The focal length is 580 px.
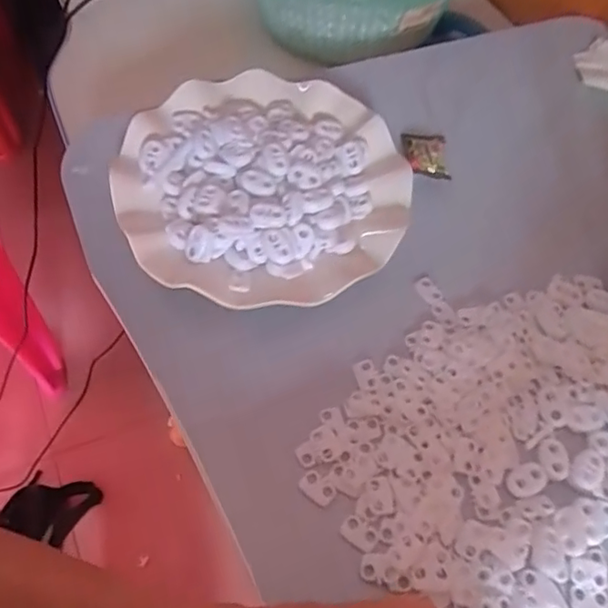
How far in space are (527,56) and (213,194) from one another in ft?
0.986

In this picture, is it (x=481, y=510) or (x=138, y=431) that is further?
(x=138, y=431)

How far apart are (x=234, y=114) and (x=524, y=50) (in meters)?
0.262

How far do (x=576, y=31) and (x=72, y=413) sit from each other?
97.7 centimetres

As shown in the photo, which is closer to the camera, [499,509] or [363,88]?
[499,509]

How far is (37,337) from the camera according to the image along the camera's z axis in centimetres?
104.9

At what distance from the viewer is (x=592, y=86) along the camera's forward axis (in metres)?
0.455

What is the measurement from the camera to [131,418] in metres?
1.058

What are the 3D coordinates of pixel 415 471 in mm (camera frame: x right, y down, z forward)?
(57, 85, 295)

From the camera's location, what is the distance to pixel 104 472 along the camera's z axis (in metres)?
1.016

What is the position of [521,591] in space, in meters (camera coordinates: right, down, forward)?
(0.102, 0.135, 0.271)

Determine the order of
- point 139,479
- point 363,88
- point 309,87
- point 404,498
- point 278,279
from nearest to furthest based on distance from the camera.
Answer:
point 404,498 → point 278,279 → point 309,87 → point 363,88 → point 139,479

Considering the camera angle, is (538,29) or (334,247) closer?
(334,247)

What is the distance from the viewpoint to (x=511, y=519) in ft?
0.940

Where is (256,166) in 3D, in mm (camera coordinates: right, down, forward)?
(-29, -84, 352)

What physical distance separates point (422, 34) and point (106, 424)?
844 mm

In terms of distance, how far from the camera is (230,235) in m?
0.334

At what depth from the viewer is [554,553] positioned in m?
0.274

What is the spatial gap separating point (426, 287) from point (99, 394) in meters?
0.879

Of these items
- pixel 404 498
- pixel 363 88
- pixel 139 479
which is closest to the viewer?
pixel 404 498

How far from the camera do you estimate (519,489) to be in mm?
295

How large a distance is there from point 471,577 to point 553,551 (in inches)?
1.64

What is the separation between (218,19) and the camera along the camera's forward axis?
61.1 cm
